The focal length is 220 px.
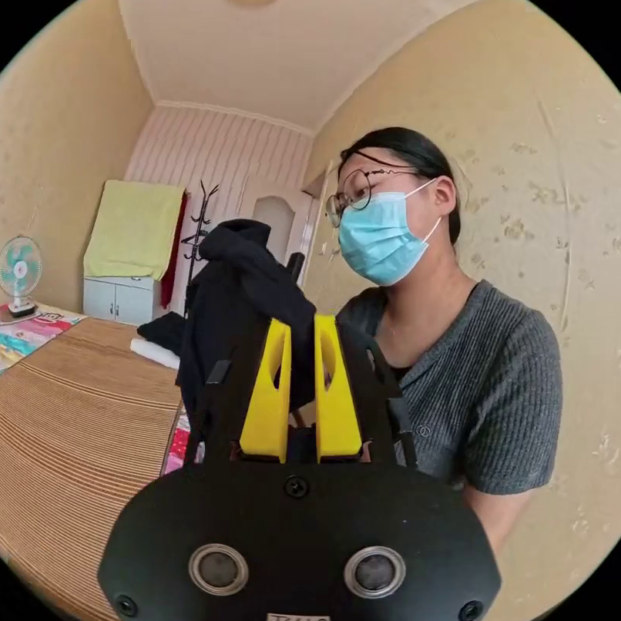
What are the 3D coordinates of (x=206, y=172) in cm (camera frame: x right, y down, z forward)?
(-121.2, -162.1, 209.1)

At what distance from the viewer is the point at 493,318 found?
9.37 inches

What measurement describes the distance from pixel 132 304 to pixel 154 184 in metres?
1.35

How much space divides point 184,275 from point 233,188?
3.874 feet

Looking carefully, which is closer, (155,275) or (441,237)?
(441,237)

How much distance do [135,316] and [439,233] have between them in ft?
8.88

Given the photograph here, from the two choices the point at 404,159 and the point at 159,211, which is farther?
the point at 159,211

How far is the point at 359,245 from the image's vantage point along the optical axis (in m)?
0.32

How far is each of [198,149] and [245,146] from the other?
574mm

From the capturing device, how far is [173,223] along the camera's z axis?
1969mm

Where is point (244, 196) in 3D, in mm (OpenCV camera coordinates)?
(-770, -1343, 2308)

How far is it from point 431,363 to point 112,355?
1.38m

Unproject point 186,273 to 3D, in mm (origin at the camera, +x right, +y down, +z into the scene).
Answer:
(-1463, -443, 2323)

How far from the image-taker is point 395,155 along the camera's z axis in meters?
0.26

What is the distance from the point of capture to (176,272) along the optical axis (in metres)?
2.27

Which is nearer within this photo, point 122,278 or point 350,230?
point 350,230

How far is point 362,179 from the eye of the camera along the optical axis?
0.29 m

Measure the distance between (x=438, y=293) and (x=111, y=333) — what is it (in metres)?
1.63

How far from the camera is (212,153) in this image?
6.725 feet

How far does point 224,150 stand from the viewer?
2.09m

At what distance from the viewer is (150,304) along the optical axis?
77.77 inches
